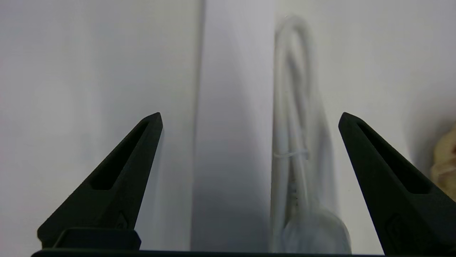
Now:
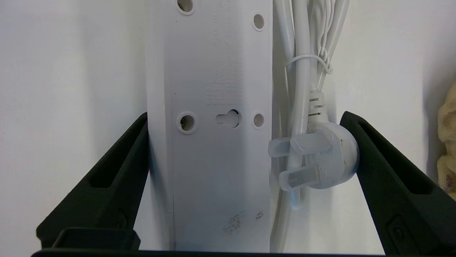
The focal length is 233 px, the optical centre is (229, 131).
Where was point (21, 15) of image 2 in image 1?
[25, 140]
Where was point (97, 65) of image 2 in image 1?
hidden
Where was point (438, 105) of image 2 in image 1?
[428, 154]
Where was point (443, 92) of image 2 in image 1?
[430, 141]
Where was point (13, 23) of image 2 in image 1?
[18, 148]
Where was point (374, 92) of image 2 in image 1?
hidden
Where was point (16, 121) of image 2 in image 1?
[16, 241]
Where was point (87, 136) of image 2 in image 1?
hidden
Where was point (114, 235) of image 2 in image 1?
on the gripper
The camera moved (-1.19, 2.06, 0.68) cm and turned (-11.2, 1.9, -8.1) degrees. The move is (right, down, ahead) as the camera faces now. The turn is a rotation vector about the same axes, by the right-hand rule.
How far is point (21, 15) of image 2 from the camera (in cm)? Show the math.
Same point in image 1: (25, 140)
Lens distortion: small
Without the rotation = (25, 140) rotated by (11.2, -1.9, 8.1) degrees = (10, 63)
Parallax in y = 63 − 15 = 48 px
Pixels from centre = 63 − 131 = -68 px
Depth = (focal length × move down − pixels from centre × move ahead) ÷ parallax = (233 × 2.06 − (-68) × 0.68) ÷ 48 = (479.98 − (-46.24)) ÷ 48 = 526.22 ÷ 48 = 11.0 cm
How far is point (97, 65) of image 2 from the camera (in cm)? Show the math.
Same point in image 1: hidden, so can't triangulate
Estimated depth ≈ 11.7 cm
